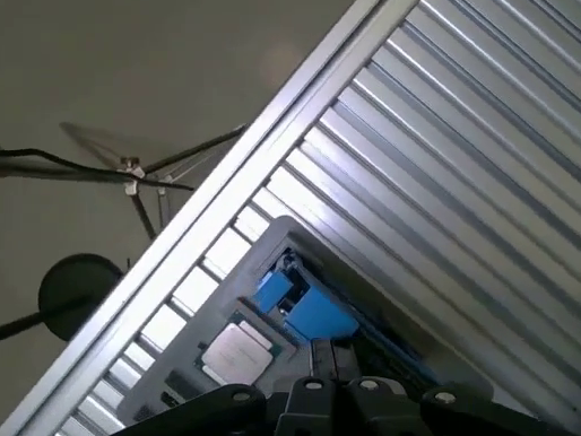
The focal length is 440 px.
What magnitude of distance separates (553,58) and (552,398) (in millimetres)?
263

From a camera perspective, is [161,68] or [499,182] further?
[161,68]

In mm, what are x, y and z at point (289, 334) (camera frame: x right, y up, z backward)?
(0, -88, -335)

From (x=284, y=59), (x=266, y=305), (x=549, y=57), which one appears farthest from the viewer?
(x=284, y=59)

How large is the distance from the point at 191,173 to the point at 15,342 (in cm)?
68.2

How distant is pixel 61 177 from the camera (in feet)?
1.916

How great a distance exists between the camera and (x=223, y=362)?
325mm

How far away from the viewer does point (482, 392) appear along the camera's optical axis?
33.8 centimetres

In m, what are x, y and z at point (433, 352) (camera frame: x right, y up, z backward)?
(0.110, -0.104, -0.338)

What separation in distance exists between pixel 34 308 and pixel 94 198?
1.128 feet

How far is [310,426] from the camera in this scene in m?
0.088

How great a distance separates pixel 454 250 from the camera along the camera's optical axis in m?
0.339

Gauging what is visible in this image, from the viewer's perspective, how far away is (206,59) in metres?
1.139

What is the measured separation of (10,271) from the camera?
3.871 feet

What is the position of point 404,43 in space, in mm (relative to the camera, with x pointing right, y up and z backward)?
(87, 134, -336)

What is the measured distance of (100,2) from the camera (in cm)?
114.0

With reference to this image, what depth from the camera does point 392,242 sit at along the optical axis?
0.340 meters

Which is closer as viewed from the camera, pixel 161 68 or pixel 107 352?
pixel 107 352

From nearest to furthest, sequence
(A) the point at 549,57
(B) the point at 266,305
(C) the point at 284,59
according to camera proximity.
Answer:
(B) the point at 266,305
(A) the point at 549,57
(C) the point at 284,59

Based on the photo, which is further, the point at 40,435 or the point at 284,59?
the point at 284,59

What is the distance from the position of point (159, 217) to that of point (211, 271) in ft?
2.373

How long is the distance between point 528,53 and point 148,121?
3.245 ft

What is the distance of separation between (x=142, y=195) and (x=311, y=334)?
37.55 inches
